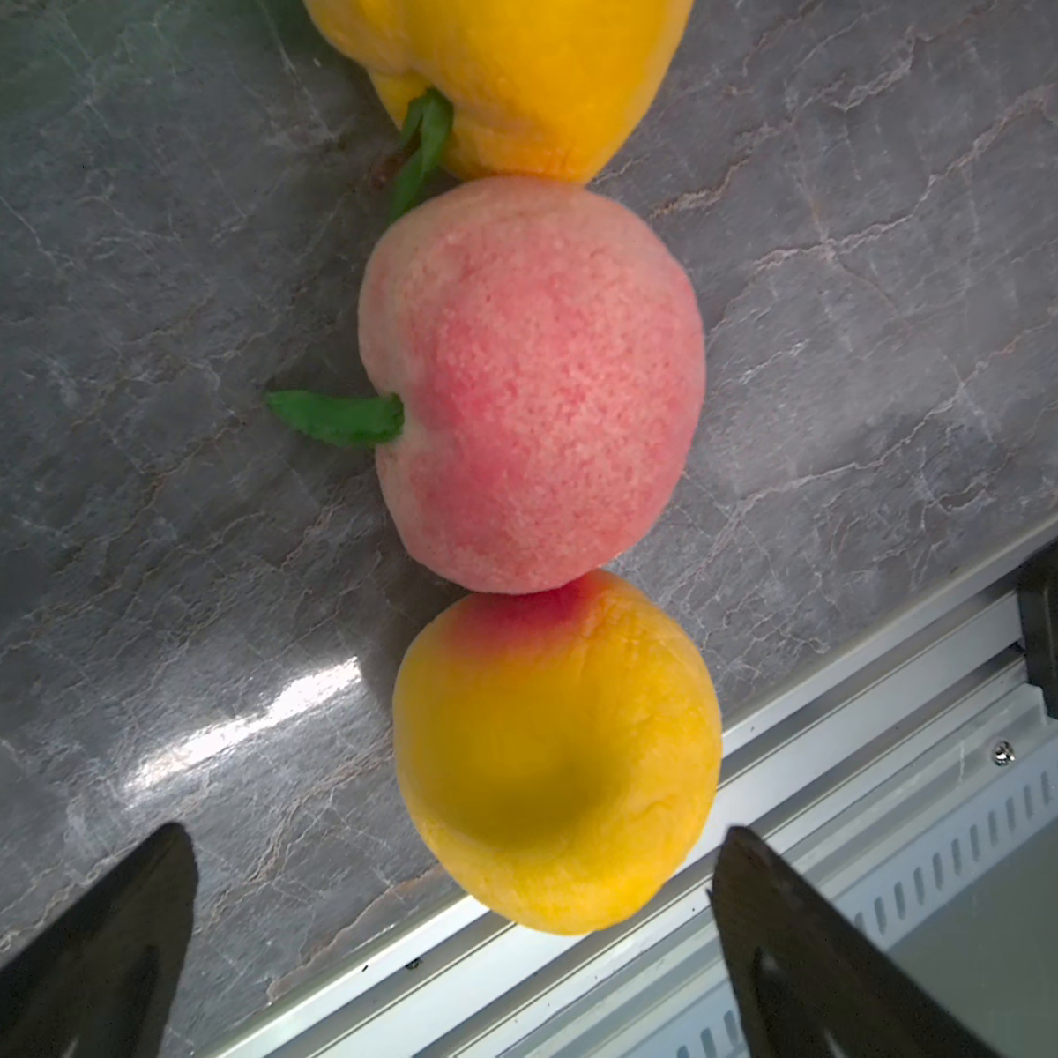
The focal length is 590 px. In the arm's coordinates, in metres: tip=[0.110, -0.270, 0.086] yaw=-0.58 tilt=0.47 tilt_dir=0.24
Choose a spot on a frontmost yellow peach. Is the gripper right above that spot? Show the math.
Frontmost yellow peach: pixel (556, 750)
Going straight down, the gripper lands at: (391, 748)
Offset right in the picture ≈ 0.027 m
Offset up in the picture ≈ 0.007 m
Picture right, in the arm's axes = (cos(yaw), sin(yaw)) = (cos(-0.58), sin(-0.58)) = (0.836, -0.548)
Picture up, in the arm's axes = (-sin(yaw), cos(yaw)) = (0.548, 0.836)
Move = offset right · picture right + offset up · picture up = 0.027 · (0.836, -0.548) + 0.007 · (0.548, 0.836) = (0.026, -0.009) m
Target = tip + move = (0.110, -0.270) + (0.026, -0.009) = (0.136, -0.279) m
Distance to move = √(0.026² + (-0.009)²) = 0.028 m
Lined up (within 0.02 m)? 0.028 ≥ 0.02, so no
